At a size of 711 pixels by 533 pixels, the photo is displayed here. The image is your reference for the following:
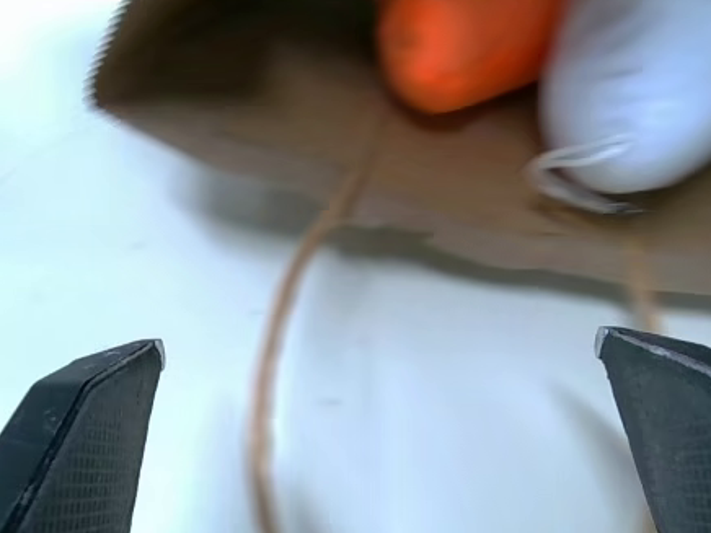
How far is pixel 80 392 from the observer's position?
2.84 inches

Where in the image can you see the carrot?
[467,4]

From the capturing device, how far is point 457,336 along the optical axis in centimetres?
15.2

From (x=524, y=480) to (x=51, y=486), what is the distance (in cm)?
9.8

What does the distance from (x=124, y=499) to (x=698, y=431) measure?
7.2 centimetres

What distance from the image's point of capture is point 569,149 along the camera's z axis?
166 millimetres

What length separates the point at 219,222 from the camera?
17.6 cm

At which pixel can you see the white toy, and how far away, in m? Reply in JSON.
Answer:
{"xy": [664, 43], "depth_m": 0.155}

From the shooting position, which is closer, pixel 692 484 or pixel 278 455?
pixel 692 484

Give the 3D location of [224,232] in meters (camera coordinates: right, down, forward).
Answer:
(-0.036, -0.009, 0.174)

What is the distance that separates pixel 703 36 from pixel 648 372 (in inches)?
3.93

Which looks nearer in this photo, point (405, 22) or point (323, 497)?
point (323, 497)

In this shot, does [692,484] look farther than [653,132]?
No

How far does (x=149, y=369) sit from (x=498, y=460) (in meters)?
0.076

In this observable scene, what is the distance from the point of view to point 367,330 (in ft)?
0.507

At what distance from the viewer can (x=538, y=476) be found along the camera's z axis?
0.131 metres

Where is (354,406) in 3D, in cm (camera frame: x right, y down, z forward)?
(0.0, 3.1, 14.3)

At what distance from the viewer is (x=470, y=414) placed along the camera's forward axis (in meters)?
0.141

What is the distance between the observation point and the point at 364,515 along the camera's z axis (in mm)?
128
